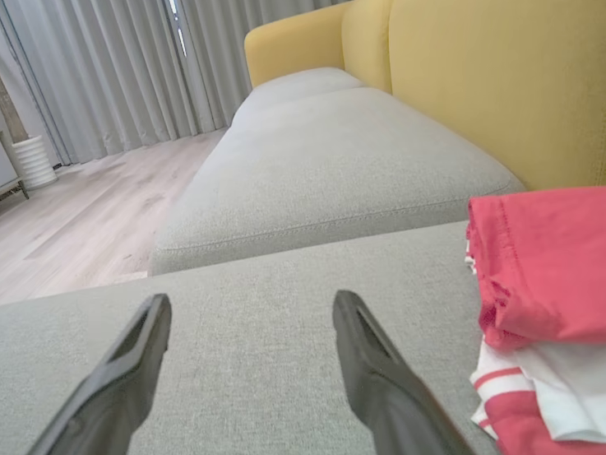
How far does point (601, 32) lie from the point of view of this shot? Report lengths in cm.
about 47.5 centimeters

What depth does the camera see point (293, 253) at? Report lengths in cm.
about 42.2 centimeters

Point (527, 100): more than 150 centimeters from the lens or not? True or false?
false

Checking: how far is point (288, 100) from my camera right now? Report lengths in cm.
about 154.6 centimeters

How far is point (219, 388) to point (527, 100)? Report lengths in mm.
about 580 millimeters

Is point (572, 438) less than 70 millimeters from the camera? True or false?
false

